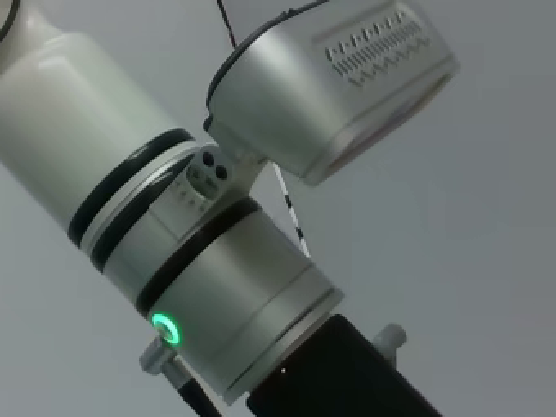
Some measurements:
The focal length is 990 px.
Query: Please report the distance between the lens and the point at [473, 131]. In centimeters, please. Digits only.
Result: 74.3
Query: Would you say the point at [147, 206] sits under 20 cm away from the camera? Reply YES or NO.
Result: NO
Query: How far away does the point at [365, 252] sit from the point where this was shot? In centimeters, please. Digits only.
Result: 88.8
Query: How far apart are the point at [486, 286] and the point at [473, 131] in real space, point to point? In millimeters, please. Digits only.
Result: 121
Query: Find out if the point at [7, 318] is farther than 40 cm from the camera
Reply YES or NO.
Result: YES
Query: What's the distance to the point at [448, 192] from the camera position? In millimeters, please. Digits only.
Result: 780
